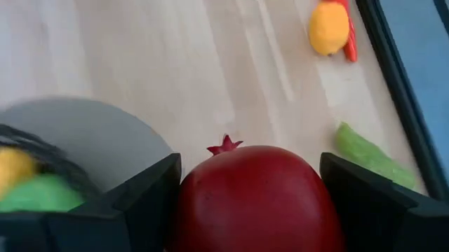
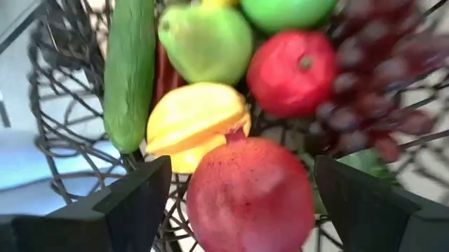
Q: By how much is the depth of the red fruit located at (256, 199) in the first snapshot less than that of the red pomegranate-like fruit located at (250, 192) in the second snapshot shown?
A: 4 centimeters.
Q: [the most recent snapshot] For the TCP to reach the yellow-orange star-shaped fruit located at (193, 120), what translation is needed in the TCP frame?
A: 3 centimeters to the left / 0 centimeters up / 6 centimeters forward.
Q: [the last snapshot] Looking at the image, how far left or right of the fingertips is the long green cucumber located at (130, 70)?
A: 9 centimeters to the left.
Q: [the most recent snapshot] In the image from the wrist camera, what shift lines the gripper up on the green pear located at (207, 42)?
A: 2 centimeters to the left / 5 centimeters up.
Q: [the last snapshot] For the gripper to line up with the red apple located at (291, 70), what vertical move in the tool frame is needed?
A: 4 centimeters up.
